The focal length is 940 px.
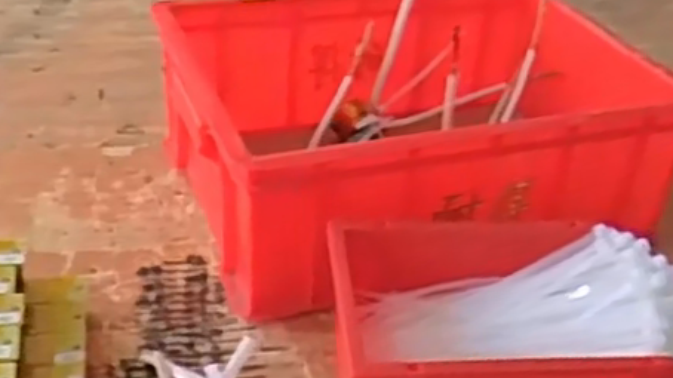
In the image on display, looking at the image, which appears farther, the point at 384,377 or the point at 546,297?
the point at 546,297

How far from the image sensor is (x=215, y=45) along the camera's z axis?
92.5 cm

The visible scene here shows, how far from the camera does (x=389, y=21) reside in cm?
92.6

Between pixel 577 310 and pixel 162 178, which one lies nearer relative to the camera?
pixel 577 310

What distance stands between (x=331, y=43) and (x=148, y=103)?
0.220m

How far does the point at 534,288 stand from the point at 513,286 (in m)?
0.014

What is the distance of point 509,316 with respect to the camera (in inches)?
24.42

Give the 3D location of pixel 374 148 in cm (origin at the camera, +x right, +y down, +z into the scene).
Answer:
(2.8, -2.9, 68.3)

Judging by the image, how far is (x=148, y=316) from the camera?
0.720 metres

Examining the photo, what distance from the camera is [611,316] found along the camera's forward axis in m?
0.586

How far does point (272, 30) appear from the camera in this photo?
0.934 meters

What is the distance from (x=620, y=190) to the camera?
0.809 metres

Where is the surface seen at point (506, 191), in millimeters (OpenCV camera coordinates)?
(139, 3, 767)

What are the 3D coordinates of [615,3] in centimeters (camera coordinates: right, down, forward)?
(47.3, -31.3, 159.2)

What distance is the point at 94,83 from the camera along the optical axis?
1.071 meters

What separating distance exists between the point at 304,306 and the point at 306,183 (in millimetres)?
104

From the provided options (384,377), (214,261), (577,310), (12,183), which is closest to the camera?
(384,377)

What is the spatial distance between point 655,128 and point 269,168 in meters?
0.346

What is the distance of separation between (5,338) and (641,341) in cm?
39.3

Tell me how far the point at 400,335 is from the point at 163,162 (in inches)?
15.03

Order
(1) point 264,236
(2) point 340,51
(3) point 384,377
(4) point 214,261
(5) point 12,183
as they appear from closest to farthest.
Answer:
(3) point 384,377 → (1) point 264,236 → (4) point 214,261 → (5) point 12,183 → (2) point 340,51

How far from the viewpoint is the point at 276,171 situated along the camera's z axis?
0.651m

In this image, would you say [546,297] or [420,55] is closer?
[546,297]
